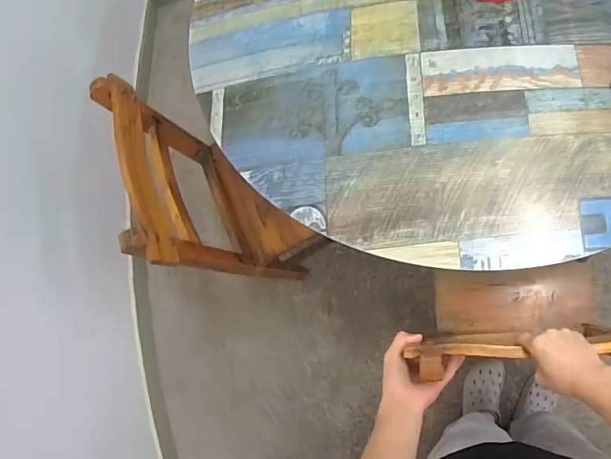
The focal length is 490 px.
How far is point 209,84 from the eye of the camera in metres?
0.895

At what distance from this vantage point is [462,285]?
3.180ft

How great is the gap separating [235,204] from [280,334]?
0.522 metres

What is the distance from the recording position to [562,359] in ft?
1.682

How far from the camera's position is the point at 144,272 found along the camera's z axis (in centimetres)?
173.3

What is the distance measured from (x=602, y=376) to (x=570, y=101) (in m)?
0.467

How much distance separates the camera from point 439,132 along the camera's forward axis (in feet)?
2.478

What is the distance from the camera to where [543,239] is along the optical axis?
0.683 meters

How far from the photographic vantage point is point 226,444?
1555 mm

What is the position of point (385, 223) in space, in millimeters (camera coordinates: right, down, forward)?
(126, -9, 759)

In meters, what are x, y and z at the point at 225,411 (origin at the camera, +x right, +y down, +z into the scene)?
(-0.296, 0.587, 1.537)

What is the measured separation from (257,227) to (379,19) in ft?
1.852

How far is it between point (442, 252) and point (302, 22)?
1.659ft

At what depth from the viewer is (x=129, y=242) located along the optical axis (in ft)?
2.469

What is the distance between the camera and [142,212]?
0.806m

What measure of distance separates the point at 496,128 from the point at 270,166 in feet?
1.255

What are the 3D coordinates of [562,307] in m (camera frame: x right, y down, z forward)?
(0.569, 0.172, 0.958)
